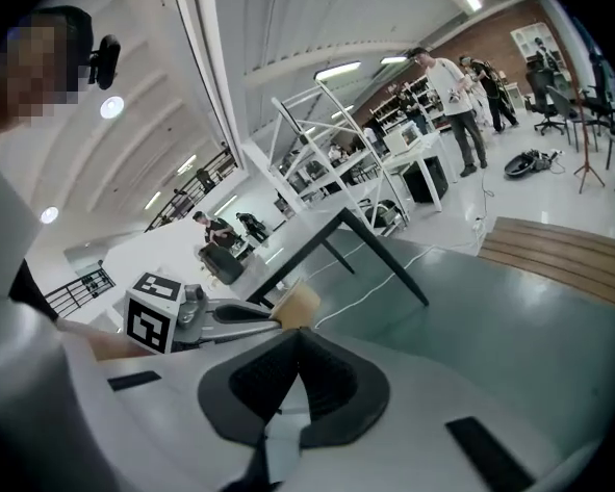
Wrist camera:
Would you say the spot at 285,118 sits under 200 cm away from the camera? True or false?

true

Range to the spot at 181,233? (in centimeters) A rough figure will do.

Depth: 353 cm.

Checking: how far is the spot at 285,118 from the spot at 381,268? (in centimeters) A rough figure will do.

approx 155 cm

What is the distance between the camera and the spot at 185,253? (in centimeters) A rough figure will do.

It's about 358 cm away.

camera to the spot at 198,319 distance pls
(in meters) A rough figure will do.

The spot at 198,319 sits about 0.15 m away.

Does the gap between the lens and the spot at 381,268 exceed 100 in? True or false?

false

